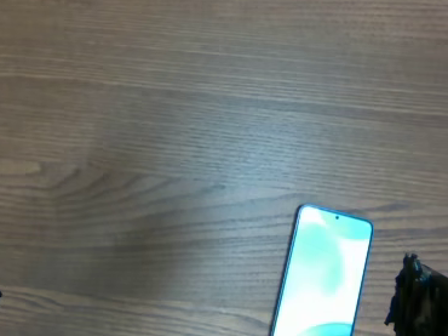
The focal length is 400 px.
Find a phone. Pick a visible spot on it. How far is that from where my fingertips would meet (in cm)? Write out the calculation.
Where the fingertips would meet: pixel (177, 287), depth ≈ 9.5 cm
Phone: pixel (319, 300), depth ≈ 37.8 cm
Ahead = object depth - fingertip depth = 37.8 - 9.5 = 28.3 cm
Right of the fingertips ≈ 13.3 cm
Down from the fingertips ≈ 11.3 cm
Total distance = √(ahead² + right² + down²) = √(28.3² + 13.3² + 11.3²) = 33.2 cm
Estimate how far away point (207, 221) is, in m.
0.393
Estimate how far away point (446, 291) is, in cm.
7.8
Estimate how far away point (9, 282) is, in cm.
38.5
